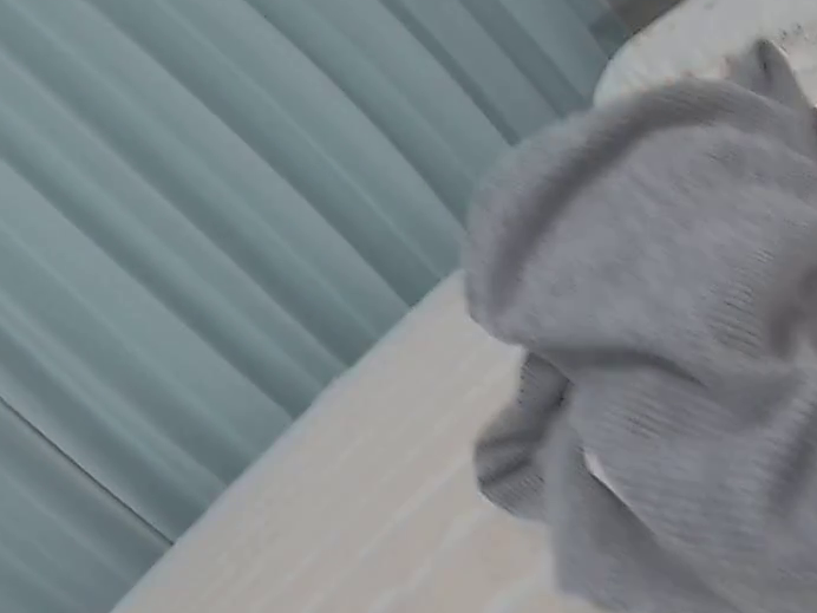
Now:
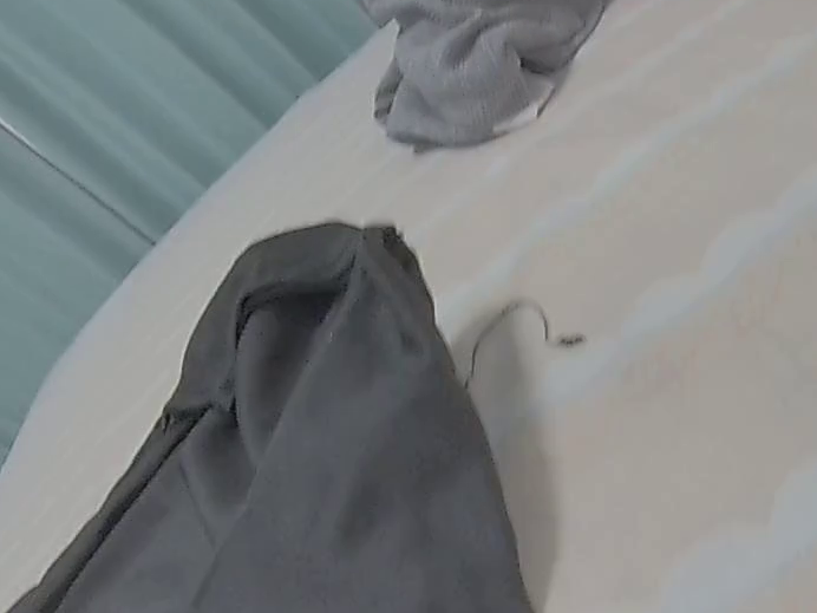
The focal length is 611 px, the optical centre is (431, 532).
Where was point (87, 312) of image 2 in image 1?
[102, 605]
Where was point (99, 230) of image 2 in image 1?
[111, 523]
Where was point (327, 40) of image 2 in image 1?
[357, 327]
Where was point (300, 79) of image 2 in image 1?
[328, 366]
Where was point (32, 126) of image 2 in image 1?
[44, 408]
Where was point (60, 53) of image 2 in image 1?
[74, 332]
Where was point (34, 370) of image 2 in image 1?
out of view
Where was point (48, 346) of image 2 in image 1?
out of view
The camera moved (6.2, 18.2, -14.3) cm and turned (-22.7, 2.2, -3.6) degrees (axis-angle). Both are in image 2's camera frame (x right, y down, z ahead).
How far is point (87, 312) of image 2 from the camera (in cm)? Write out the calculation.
Match in image 1: (102, 605)
Lens distortion: too large to triangulate
Estimated depth ~ 157.8 cm
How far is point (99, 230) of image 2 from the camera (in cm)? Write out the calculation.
Match in image 1: (111, 523)
Lens distortion: too large to triangulate
Estimated depth ~ 140.7 cm
